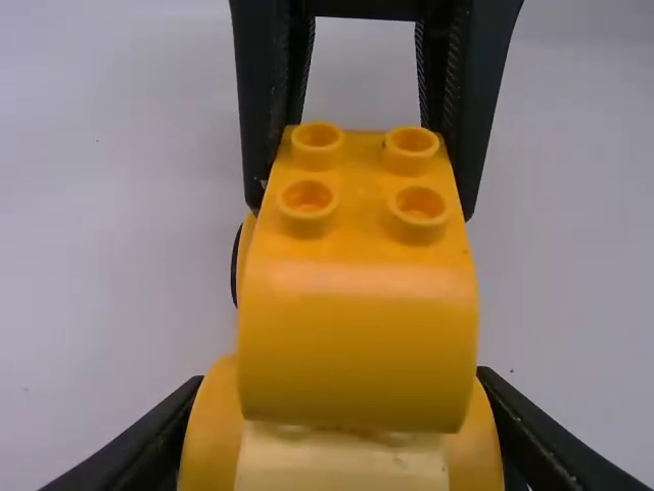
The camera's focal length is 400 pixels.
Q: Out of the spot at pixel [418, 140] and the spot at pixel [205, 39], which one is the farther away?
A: The spot at pixel [205, 39]
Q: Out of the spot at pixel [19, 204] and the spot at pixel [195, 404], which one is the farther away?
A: The spot at pixel [19, 204]
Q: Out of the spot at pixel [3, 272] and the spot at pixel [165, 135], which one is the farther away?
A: The spot at pixel [165, 135]
